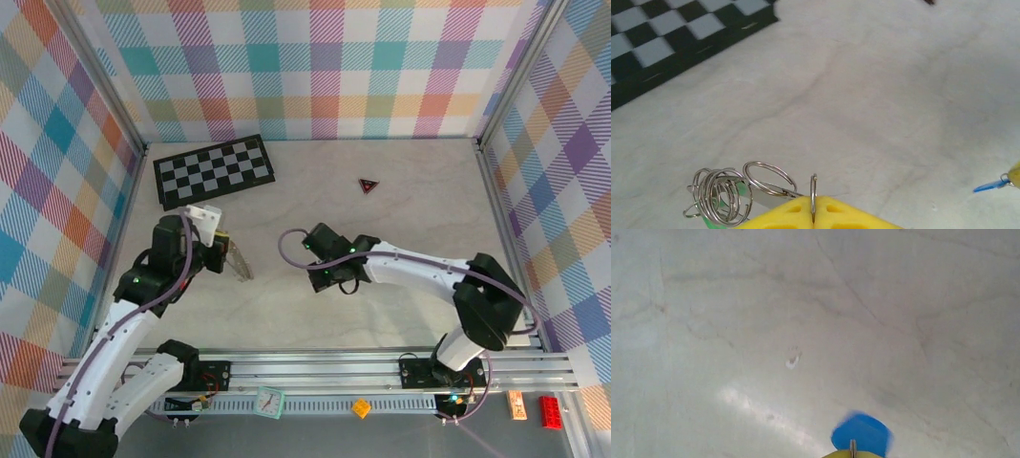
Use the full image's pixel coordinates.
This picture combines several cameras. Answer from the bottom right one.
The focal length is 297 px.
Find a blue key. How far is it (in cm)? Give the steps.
Location: (862, 434)
Opposite edges: (836, 428), (891, 438)
Apparent size = √((891 - 836)² + (438 - 428)²) = 56 px
Physical size ≈ 3.1 cm
Distance = focal length × physical size / apparent size = 297 × 3.1 / 56 = 16.4 cm
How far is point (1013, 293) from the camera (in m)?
0.147
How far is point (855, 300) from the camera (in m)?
0.160
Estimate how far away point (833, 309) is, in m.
0.162
